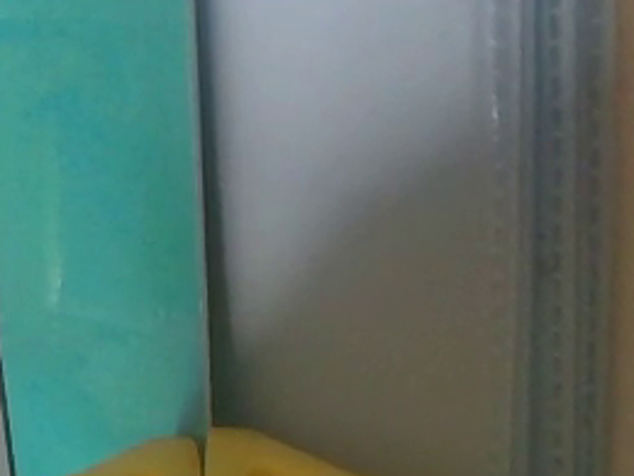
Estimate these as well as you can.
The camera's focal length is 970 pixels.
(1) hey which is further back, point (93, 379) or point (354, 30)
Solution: point (93, 379)
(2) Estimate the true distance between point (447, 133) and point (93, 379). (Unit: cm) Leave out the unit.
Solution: 5.0
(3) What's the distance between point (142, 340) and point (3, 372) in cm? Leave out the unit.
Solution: 2.7
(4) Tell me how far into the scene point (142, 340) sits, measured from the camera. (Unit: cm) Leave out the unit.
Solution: 9.6
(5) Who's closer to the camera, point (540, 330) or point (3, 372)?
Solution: point (540, 330)
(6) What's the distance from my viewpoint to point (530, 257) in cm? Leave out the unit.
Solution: 7.5
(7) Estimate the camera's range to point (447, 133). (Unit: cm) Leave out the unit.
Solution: 7.4
